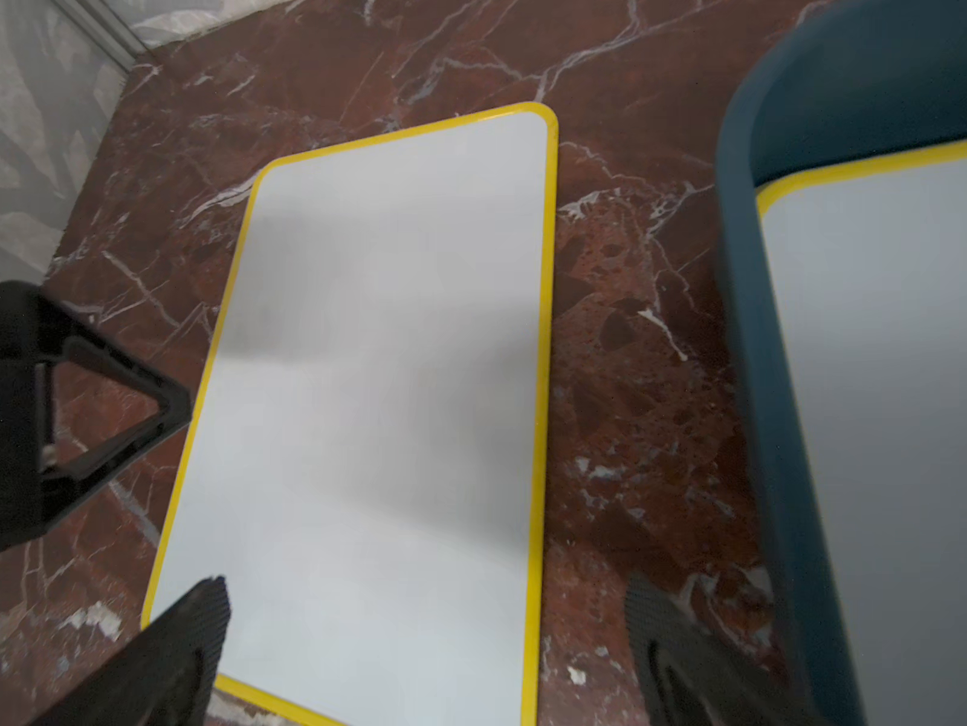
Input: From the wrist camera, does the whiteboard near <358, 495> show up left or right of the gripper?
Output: left
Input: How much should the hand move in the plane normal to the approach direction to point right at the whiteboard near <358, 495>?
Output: left by 3.4 cm; down by 5.7 cm
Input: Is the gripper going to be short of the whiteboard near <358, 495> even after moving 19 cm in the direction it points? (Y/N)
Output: N
